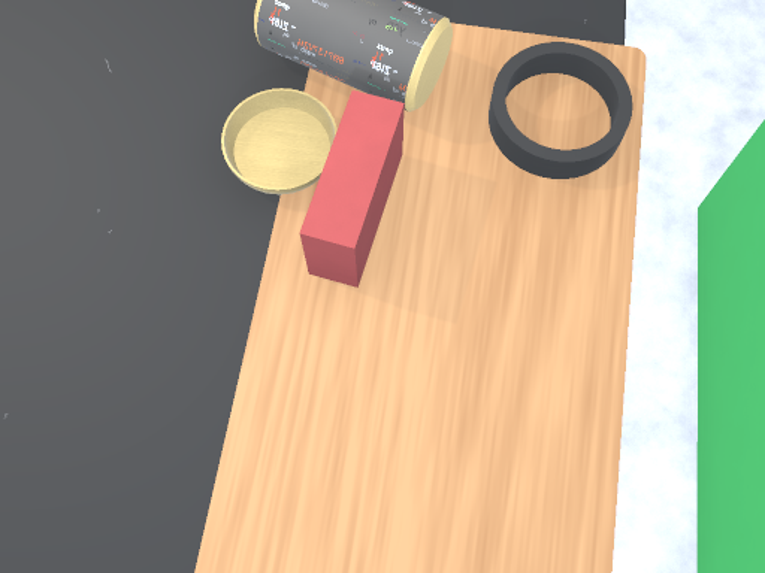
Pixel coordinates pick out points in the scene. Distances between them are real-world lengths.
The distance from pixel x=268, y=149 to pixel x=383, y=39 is 0.108 m.
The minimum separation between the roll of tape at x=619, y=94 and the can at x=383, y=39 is 0.039 m.
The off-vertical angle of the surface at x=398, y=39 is 70 degrees.
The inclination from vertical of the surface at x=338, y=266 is 0 degrees.
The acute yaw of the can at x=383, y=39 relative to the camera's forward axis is 62 degrees.
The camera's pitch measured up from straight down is 21 degrees.
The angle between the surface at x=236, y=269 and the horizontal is 0 degrees.
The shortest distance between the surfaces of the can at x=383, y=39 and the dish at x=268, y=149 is 0.018 m.
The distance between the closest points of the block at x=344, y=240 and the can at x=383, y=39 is 0.020 m.
